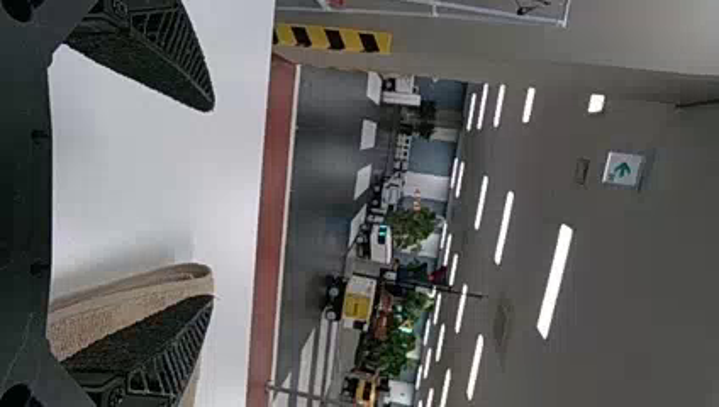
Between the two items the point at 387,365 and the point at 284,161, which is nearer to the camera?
the point at 284,161

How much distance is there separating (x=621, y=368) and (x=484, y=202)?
5658mm

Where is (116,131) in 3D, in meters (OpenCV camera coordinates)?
(-0.182, -0.053, 0.272)

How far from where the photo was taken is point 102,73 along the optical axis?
0.254 meters

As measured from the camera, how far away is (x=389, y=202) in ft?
31.680

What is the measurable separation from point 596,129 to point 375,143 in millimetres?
5395

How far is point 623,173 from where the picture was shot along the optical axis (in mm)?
2680

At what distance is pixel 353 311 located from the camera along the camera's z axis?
212.07 inches

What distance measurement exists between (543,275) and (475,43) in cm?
342.9

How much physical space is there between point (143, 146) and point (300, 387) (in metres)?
5.018

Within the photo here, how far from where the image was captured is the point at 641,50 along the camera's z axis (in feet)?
5.654

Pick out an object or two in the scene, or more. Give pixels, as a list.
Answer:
- towel (128,297)

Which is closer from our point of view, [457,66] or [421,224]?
[457,66]

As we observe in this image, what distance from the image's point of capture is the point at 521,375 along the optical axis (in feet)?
14.870

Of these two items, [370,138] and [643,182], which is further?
[370,138]

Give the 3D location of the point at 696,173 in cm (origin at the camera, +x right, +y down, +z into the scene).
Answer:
(205.3, -17.2, 221.9)

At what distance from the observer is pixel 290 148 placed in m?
3.173

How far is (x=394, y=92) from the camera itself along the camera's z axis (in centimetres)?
881.4
